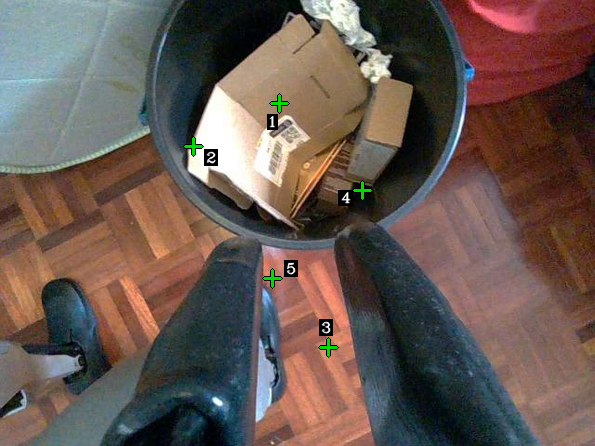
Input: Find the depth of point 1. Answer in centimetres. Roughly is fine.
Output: 45 cm.
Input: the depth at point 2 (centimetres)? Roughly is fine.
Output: 38 cm.
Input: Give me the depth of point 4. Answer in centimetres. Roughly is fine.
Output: 52 cm.
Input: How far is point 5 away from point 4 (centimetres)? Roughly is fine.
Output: 23 cm.
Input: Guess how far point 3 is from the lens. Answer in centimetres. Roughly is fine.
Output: 63 cm.
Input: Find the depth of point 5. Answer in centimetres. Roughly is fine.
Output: 63 cm.
